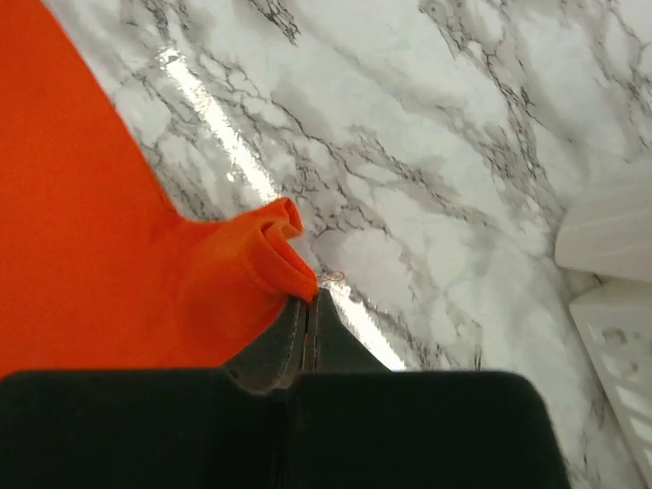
- camera to pixel x=182, y=171 distance pls
In millimetres, please. Tell me briefly.
- Close to 278 mm.
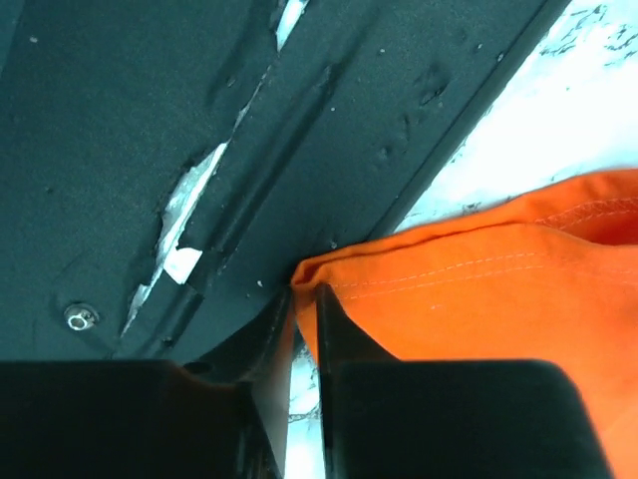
- camera to pixel x=314, y=311 distance pls
In millimetres, please. Tell me briefly.
- Close to 143 mm.
